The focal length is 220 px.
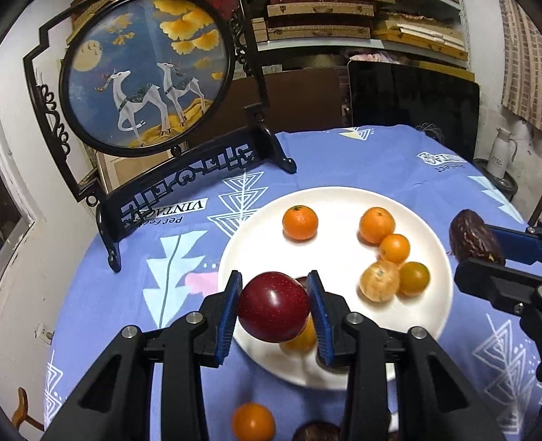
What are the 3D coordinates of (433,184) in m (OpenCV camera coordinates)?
(0.296, -0.066, 0.315)

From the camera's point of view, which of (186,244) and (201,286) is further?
(186,244)

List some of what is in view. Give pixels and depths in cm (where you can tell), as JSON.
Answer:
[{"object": "smooth dark red plum", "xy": [273, 307], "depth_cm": 9.7}, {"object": "dark fruit", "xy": [316, 435]}, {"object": "orange fruit", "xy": [253, 423]}, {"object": "dark monitor", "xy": [415, 102], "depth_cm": 83.7}, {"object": "black-framed round deer screen", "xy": [148, 70], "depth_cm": 24.5}, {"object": "blue patterned cloth", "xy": [383, 159], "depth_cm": 40.3}]

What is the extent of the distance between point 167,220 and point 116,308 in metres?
0.18

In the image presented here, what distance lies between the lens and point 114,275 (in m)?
0.29

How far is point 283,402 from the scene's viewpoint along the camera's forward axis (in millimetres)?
145

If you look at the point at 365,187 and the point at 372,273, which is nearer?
the point at 372,273

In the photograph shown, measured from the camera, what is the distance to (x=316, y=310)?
0.297ft

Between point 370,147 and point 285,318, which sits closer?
point 285,318

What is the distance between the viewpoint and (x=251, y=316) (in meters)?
0.10

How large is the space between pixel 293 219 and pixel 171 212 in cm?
25.1

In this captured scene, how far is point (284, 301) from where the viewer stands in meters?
0.10

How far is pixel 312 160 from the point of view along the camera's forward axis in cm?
44.4

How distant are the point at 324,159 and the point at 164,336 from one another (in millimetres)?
434

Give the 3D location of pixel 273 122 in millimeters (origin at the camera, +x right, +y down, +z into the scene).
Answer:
(13, -497, 1040)

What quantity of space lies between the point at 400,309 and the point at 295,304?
0.16m

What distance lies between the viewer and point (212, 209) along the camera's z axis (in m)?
0.37

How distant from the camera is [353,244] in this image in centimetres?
25.8
